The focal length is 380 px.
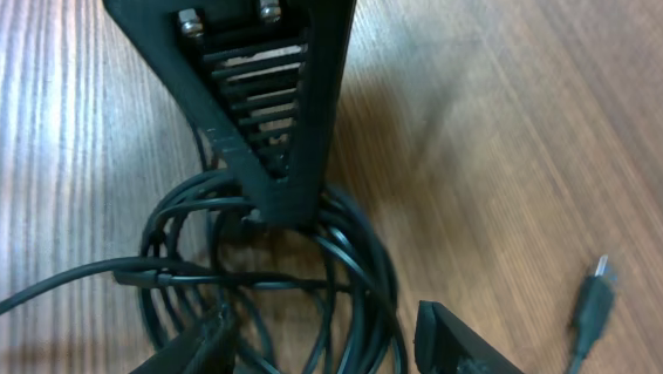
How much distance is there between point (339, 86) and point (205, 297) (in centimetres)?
12.1

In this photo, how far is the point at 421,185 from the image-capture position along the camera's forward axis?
0.644 feet

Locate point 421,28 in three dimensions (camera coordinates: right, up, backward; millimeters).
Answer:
(55, 97, -230)

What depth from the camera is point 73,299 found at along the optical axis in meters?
0.174

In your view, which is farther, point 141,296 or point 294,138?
point 141,296

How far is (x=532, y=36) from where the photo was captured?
230 millimetres

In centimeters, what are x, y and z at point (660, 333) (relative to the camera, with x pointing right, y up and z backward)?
(15.3, -6.8, -17.6)

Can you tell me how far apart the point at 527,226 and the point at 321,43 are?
0.148 m

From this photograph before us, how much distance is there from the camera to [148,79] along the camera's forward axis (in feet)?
0.698

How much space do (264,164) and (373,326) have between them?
7.6cm

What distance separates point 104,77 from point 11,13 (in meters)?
0.078

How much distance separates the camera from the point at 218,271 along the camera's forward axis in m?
0.176

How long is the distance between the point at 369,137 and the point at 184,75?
0.119 metres

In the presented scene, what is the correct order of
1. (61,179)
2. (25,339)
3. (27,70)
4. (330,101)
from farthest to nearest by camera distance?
(27,70) > (61,179) > (25,339) > (330,101)

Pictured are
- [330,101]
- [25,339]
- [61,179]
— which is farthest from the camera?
[61,179]

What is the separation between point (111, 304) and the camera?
17.4 centimetres

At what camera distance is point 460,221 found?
0.626ft

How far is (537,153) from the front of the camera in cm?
20.4

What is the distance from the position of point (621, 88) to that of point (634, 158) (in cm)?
4.5

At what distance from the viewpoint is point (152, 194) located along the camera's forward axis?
0.191 m

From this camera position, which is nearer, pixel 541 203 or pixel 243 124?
pixel 243 124

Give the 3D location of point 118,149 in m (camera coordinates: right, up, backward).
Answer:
(-0.112, 0.020, -0.199)

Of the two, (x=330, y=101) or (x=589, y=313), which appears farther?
(x=589, y=313)
